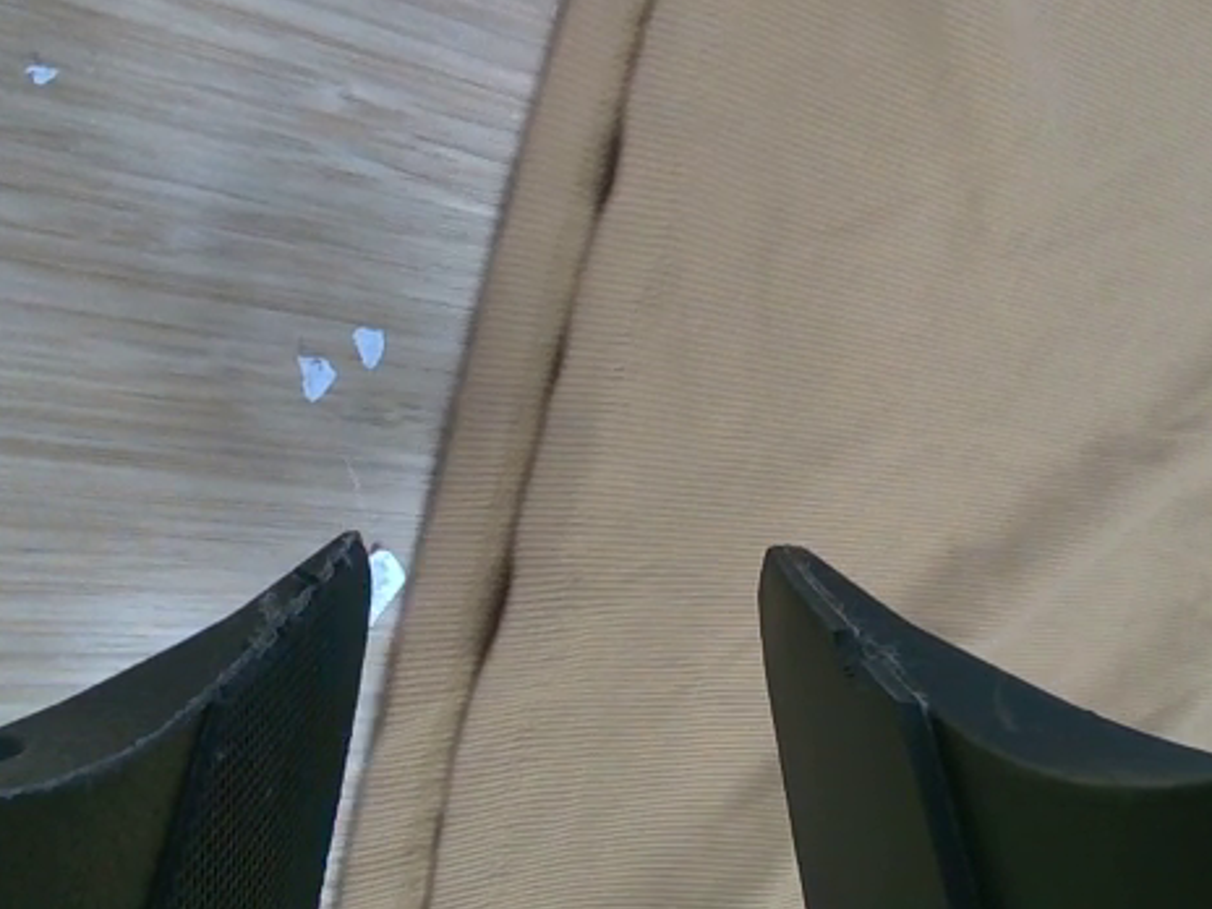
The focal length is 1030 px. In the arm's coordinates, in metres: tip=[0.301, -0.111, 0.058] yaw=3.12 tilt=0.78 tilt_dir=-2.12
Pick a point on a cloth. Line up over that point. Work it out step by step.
Cloth: at (962, 244)
Going straight down, the gripper lands at: (460, 487)
Offset right in the image ≈ 0.119 m
Offset up in the image ≈ 0.044 m
Image right, in the arm's axes = (cos(yaw), sin(yaw)) = (cos(3.12), sin(3.12)) = (-1.000, 0.022)
Image up, in the arm's axes = (-sin(yaw), cos(yaw)) = (-0.022, -1.000)
Move = offset right × image right + offset up × image up = 0.119 × (-1.000, 0.022) + 0.044 × (-0.022, -1.000) = (-0.120, -0.041) m
Goal = tip + move = (0.301, -0.111) + (-0.120, -0.041) = (0.181, -0.152) m
Length of the move = √((-0.120)² + (-0.041)²) = 0.127 m
Lined up to begin with (within 0.02 m)? 0.127 ≥ 0.02, so no
